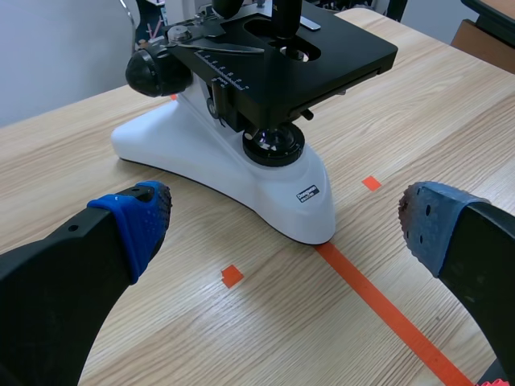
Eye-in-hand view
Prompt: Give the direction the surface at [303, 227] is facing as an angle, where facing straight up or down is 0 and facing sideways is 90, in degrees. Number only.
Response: 70

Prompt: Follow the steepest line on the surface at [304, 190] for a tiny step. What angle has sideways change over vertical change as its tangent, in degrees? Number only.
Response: 67

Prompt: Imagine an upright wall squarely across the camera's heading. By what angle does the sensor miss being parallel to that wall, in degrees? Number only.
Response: 51

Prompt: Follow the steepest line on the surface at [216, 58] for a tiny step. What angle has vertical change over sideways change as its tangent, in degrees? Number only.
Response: 4

